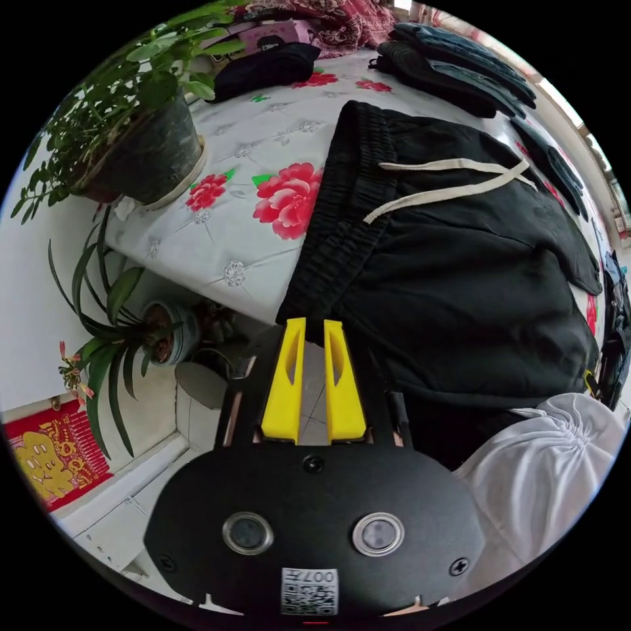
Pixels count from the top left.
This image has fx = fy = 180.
In this image, the point at [154, 357] is behind the point at [173, 262] by roughly thirty-five centimetres.
The depth of the point at [278, 281] is twenty-four centimetres.
From the viewpoint of this photo, the point at [354, 257] is twenty-one centimetres away.
Measured from the camera, the point at [323, 266] is twenty-two centimetres away.
The point at [382, 191] lies at roughly twenty-one centimetres from the camera.
